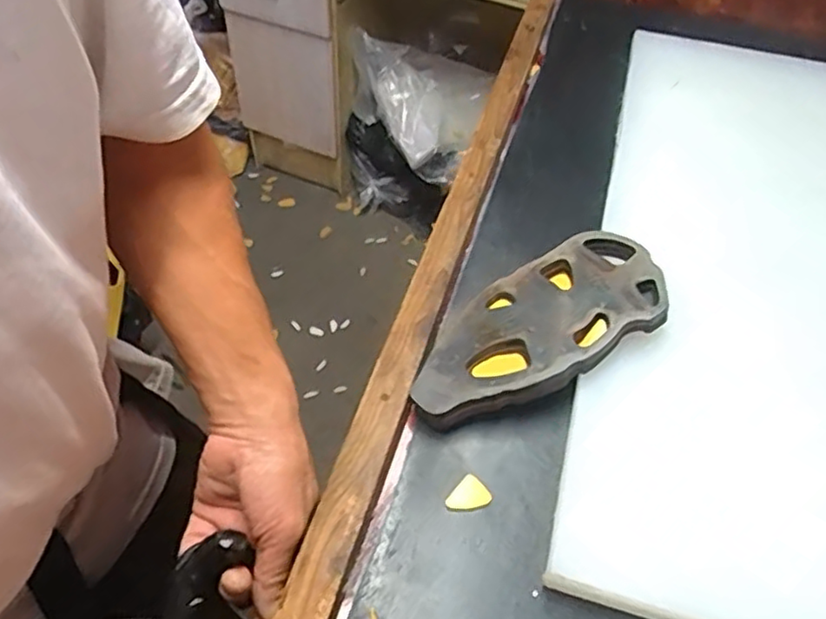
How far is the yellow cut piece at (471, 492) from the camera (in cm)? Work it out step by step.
Edges: (479, 479), (449, 510)
Real size ≈ 3.0 cm
Apparent size = √((479 − 449)² + (510 − 479)²) = 43 px
Focal length ≈ 650 px
Depth = focal length × real size / apparent size = 650 × 3.0 / 43 = 45.3 cm
